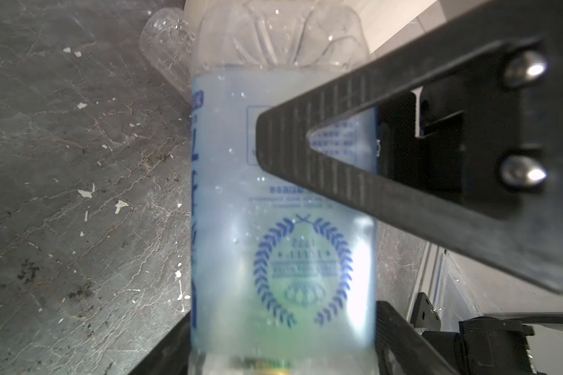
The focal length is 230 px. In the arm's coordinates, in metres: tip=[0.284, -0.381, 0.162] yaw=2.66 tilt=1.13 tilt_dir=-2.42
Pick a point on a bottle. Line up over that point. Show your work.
Bottle: pixel (263, 288)
Spot straight below the gripper: (290, 321)
Offset right in the picture ≈ -0.027 m
Offset up in the picture ≈ 0.006 m
Picture right, in the arm's axes = (cos(yaw), sin(yaw)) = (cos(2.66), sin(2.66)) = (-0.886, 0.463)
Picture up, in the arm's axes = (-sin(yaw), cos(yaw)) = (-0.463, -0.886)
Move = offset right · picture right + offset up · picture up = -0.027 · (-0.886, 0.463) + 0.006 · (-0.463, -0.886) = (0.021, -0.018) m
Target = tip + move = (0.284, -0.381) + (0.021, -0.018) = (0.305, -0.399) m
Length of the move = √(0.021² + (-0.018)²) = 0.028 m
Lined up to begin with (within 0.02 m)? 0.028 ≥ 0.02, so no
